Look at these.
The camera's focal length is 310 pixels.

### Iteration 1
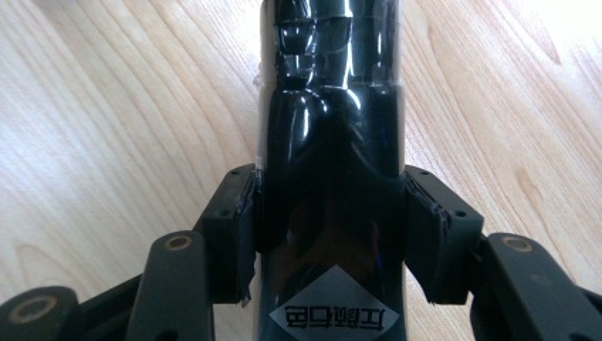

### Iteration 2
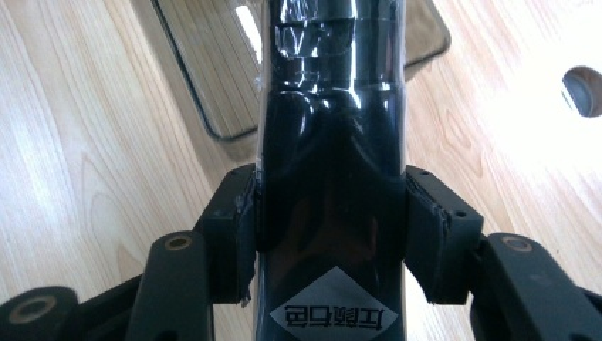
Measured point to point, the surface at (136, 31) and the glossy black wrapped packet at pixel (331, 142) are 24.2 cm apart.
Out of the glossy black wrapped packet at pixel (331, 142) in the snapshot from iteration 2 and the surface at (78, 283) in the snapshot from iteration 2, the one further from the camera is the surface at (78, 283) in the snapshot from iteration 2.
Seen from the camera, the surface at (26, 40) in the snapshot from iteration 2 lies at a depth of 23.5 cm.
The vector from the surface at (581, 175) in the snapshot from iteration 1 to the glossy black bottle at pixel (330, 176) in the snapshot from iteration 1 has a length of 17.6 cm.
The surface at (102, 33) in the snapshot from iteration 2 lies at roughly 24.2 cm from the camera.
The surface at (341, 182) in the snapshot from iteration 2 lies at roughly 7.6 cm from the camera.
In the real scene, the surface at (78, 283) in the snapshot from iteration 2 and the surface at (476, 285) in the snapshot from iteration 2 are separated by 25.1 cm, point to point.
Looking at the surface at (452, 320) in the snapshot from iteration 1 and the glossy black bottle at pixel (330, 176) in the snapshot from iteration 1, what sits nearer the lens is the glossy black bottle at pixel (330, 176) in the snapshot from iteration 1.
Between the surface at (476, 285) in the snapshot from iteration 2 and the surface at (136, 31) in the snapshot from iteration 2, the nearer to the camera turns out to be the surface at (476, 285) in the snapshot from iteration 2.
